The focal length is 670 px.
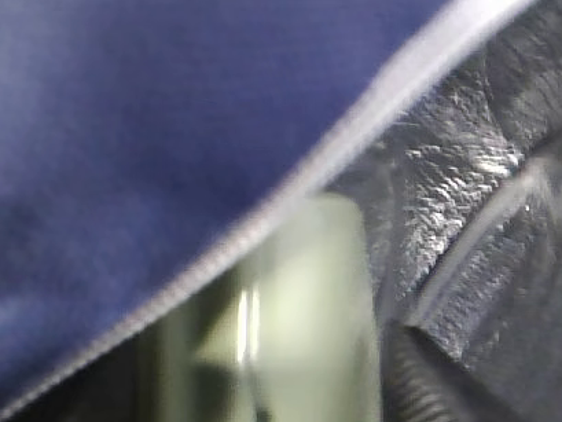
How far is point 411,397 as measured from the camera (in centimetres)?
10.0

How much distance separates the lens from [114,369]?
0.100 metres

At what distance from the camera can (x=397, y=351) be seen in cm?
10.7

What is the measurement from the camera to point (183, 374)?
0.100m
